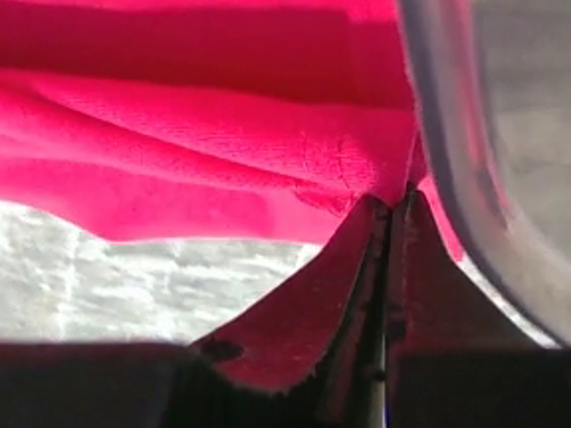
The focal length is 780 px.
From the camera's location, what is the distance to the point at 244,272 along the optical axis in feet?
0.93

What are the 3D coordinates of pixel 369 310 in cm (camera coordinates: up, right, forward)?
(-1.1, 1.0, 9.2)

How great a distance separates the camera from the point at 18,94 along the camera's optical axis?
7.97 inches

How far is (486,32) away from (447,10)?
1.0 centimetres

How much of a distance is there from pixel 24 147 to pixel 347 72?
91mm

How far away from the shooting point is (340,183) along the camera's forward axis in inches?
7.26

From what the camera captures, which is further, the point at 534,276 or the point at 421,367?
the point at 534,276

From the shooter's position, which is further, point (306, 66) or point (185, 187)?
point (185, 187)

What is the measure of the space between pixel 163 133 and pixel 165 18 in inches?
1.15

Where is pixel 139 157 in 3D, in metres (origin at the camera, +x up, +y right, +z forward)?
(0.015, -0.036, 0.203)

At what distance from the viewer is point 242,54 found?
7.08 inches

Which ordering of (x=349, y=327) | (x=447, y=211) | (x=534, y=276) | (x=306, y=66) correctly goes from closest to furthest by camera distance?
(x=349, y=327), (x=306, y=66), (x=447, y=211), (x=534, y=276)

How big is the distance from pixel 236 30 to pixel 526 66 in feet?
0.21

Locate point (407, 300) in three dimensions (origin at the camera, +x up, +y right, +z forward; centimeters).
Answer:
(-1.0, 1.4, 9.2)

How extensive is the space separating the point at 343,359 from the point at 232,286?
0.736 ft

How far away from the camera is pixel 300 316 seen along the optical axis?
0.09 meters

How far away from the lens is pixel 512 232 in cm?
21.9

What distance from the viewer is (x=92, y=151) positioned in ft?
0.68

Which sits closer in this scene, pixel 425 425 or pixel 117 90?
pixel 425 425

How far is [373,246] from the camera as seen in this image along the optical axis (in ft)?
0.37

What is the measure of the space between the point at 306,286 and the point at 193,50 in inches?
3.93

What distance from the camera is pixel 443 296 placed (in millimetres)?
92

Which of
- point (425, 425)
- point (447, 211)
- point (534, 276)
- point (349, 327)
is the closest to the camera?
point (425, 425)
